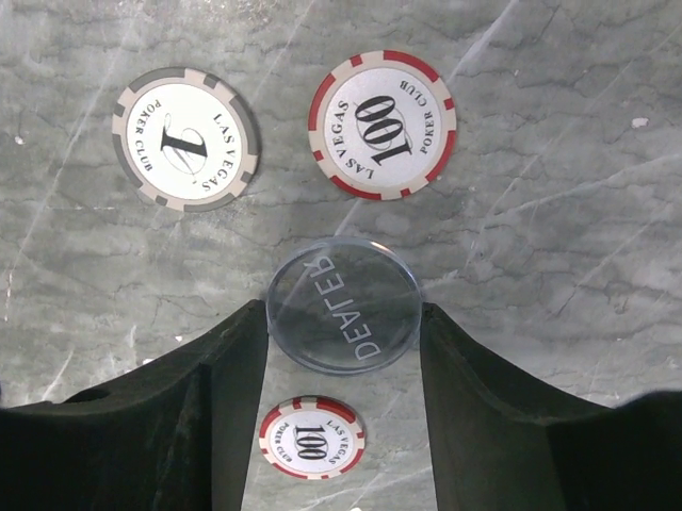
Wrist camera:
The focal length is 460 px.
Q1. Tell me how far it is between the spot at <97, 152> and the spot at <445, 377>. (in millimetres) Answer in JSON.
A1. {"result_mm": 114}

Q2. What distance is the spot at <97, 152> from the camera at (millimetres)? Answer in JSON.
A2. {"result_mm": 135}

Q3. Find the distance between the spot at <9, 31> and the spot at <626, 190>. (in millimetres) Answer in JSON.
A3. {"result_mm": 174}

Q4. Of the two, the spot at <445, 377> and the spot at <9, 31>, which one is farther back? Answer in JSON.
A4. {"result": "spot at <9, 31>"}

